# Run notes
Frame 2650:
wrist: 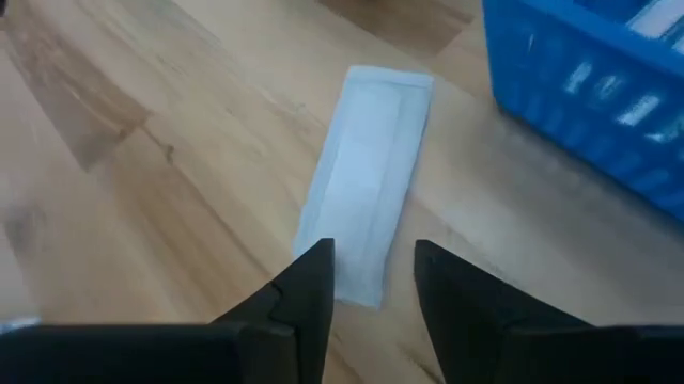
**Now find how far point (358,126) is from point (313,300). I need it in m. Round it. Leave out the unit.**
0.08

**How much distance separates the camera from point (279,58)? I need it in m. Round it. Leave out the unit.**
0.16

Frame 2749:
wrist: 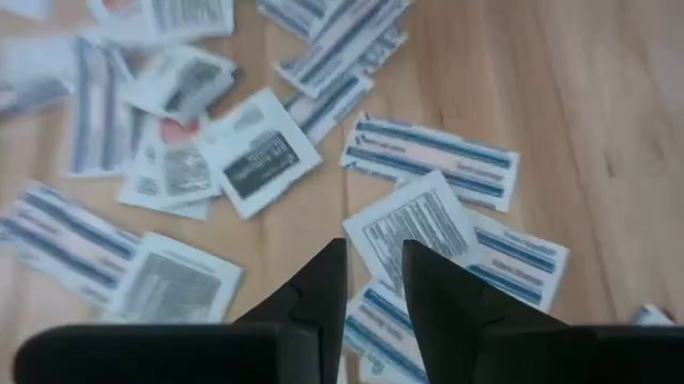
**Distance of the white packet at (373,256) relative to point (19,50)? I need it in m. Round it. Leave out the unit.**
0.25

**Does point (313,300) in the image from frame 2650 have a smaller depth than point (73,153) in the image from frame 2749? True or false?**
True

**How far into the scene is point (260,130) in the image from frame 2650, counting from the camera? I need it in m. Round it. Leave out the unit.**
0.14

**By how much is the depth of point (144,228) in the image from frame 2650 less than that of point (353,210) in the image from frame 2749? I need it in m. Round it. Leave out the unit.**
0.05

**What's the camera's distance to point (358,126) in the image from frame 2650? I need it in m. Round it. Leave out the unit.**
0.13

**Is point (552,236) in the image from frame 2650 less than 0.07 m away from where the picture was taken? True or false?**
False

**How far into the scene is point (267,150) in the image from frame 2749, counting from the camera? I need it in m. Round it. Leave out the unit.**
0.19

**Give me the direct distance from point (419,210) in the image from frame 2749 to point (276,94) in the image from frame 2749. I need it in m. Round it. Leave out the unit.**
0.10

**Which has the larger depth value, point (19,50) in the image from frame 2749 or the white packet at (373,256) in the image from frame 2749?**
point (19,50) in the image from frame 2749

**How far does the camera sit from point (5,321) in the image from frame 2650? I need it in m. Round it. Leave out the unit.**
0.13

